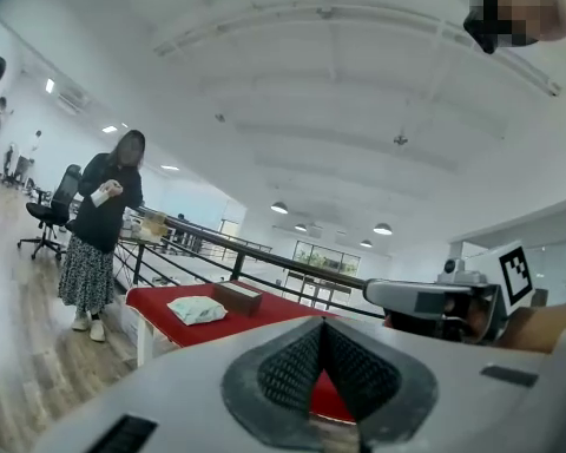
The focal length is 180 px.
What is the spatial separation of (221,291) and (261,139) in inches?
174.42

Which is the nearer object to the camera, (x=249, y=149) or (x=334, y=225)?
(x=249, y=149)

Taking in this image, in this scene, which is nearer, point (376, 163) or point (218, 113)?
point (218, 113)

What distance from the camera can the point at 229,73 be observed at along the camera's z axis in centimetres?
263.2

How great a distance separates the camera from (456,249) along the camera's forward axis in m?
2.63

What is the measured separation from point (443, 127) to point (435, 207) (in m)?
2.43

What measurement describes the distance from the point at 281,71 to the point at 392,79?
5.609ft

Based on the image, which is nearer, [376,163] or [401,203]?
[376,163]

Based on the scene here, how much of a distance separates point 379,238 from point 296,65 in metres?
6.21

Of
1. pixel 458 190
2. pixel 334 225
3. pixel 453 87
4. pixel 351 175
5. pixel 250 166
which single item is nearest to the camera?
pixel 453 87

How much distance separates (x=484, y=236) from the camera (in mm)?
1891

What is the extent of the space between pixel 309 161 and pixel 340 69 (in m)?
2.60

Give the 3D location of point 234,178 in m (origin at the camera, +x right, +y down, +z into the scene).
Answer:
(-1.504, -1.433, 5.349)

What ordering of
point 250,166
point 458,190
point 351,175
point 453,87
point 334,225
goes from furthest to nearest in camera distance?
point 334,225, point 250,166, point 351,175, point 458,190, point 453,87

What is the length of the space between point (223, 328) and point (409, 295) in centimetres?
64.8

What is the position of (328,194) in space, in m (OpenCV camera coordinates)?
(1.474, -1.082, 5.656)

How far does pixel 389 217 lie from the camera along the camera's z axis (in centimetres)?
556.3

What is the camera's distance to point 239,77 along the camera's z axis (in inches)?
105.41

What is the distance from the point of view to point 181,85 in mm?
2774

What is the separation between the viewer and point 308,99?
107.69 inches

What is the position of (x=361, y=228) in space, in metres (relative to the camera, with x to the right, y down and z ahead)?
(2.998, 0.070, 6.372)

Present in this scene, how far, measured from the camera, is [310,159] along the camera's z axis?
14.530ft

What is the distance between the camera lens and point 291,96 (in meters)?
2.79
